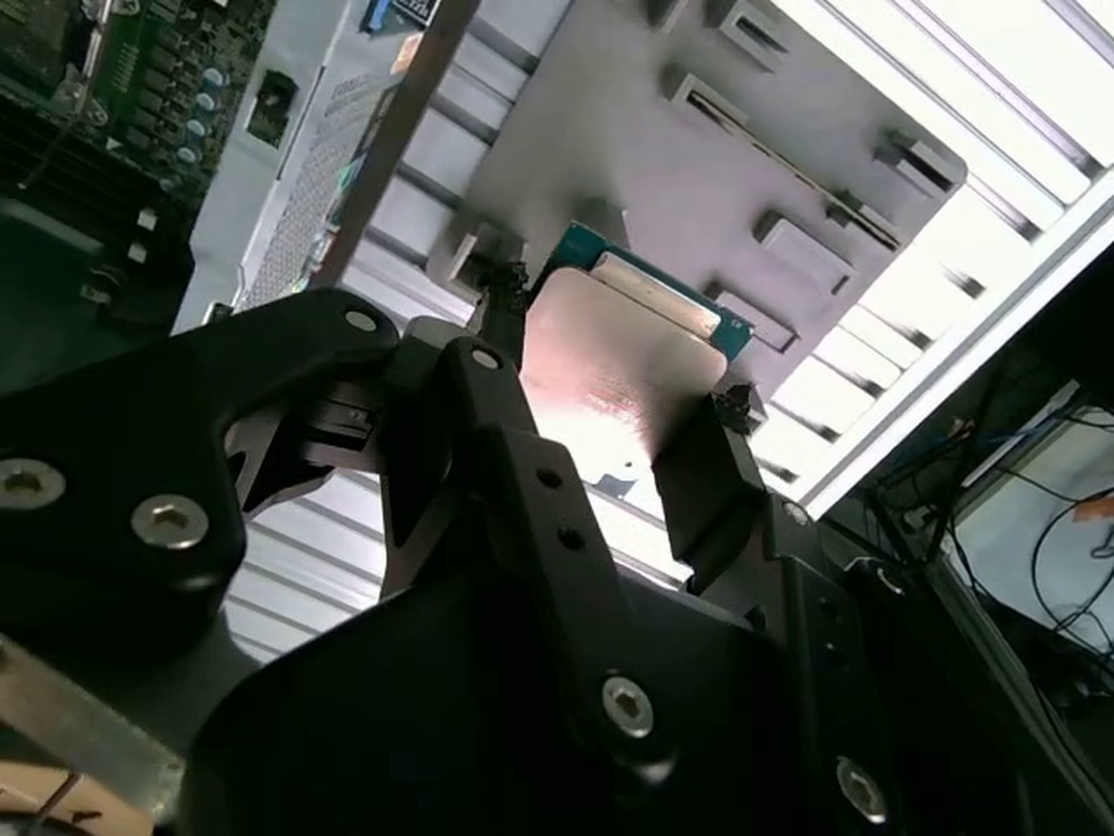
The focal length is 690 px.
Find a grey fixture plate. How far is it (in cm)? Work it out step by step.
Position in the image: (594, 131)
Endpoints: (530, 85), (873, 282)
Size in the image = sqrt((873 - 530)^2 + (282 - 85)^2) = 396 px
True size: about 21.5 cm
Depth = focal length * true size / size in the image = 690 * 21.5 / 396 = 37.5 cm
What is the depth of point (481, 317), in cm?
13.0
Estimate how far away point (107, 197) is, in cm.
35.0
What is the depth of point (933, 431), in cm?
142.6
